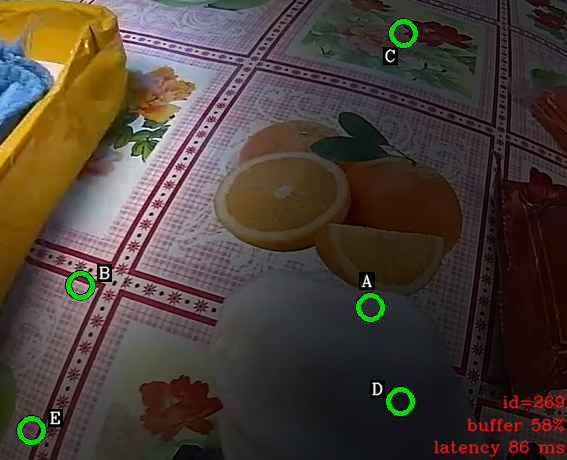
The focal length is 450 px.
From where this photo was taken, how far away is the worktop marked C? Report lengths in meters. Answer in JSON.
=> {"answer_m": 0.238}
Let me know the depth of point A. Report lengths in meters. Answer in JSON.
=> {"answer_m": 0.120}
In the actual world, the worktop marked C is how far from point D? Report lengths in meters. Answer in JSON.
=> {"answer_m": 0.209}
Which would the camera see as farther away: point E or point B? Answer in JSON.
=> {"answer": "point B"}
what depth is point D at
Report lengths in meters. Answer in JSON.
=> {"answer_m": 0.109}
